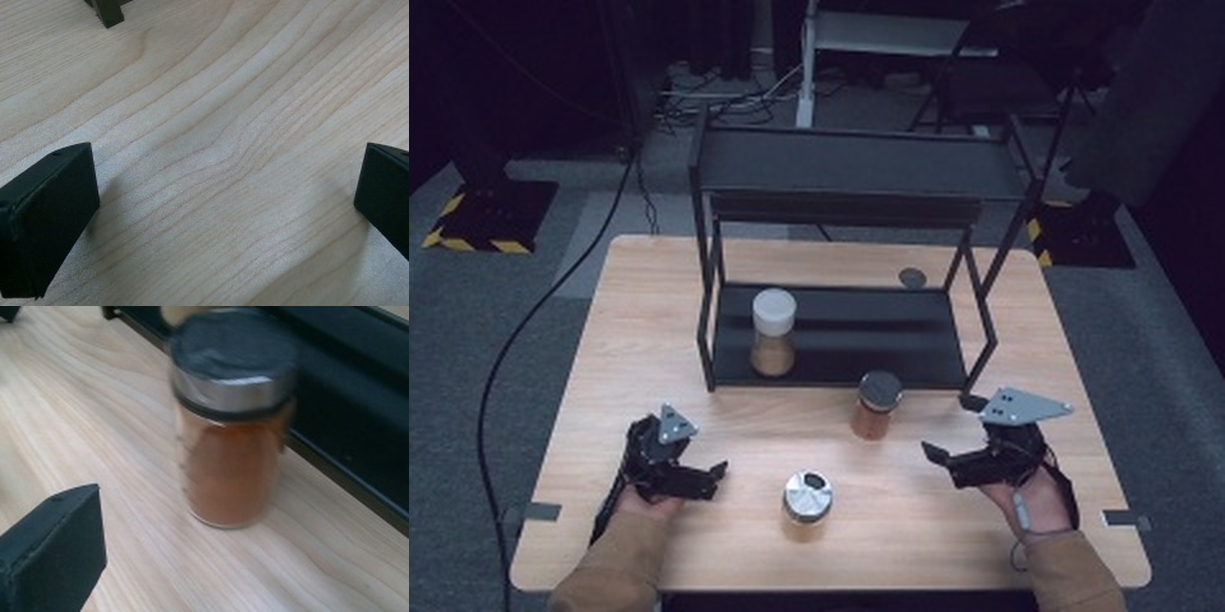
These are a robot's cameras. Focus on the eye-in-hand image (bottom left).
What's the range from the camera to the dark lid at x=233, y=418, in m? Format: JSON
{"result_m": 0.142}
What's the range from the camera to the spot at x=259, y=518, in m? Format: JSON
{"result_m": 0.190}
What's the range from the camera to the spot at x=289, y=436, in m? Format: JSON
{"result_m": 0.230}
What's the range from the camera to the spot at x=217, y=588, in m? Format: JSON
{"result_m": 0.166}
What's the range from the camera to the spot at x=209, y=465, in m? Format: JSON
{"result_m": 0.163}
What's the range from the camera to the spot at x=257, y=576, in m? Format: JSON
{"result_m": 0.170}
